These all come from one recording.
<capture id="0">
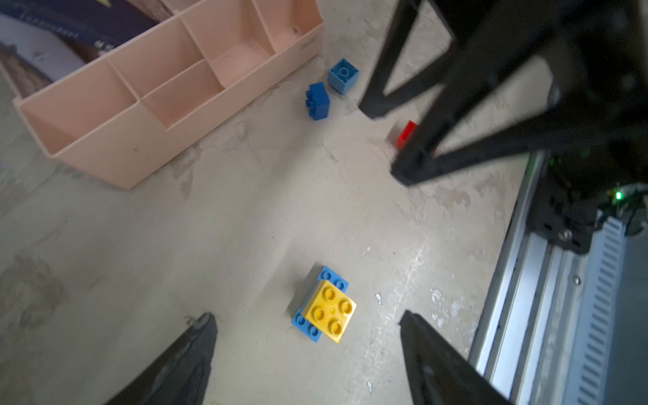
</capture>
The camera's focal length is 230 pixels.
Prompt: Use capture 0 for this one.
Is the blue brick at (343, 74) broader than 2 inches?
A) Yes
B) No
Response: B)

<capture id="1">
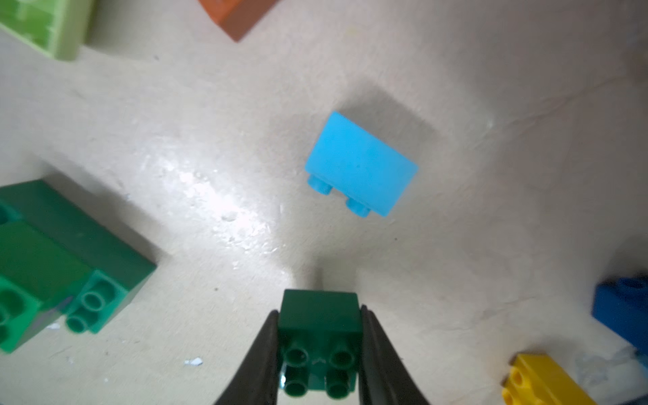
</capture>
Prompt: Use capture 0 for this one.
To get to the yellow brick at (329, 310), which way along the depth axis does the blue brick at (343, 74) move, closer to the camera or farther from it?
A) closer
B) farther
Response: A)

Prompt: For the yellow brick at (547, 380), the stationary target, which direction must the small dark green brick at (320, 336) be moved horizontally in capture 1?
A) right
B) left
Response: A)

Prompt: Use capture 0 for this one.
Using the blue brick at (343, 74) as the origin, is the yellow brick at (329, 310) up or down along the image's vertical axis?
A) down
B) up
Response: A)

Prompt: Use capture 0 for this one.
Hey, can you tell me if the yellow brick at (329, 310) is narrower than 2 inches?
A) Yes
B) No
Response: A)

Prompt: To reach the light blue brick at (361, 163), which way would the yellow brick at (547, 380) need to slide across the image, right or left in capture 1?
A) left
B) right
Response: A)

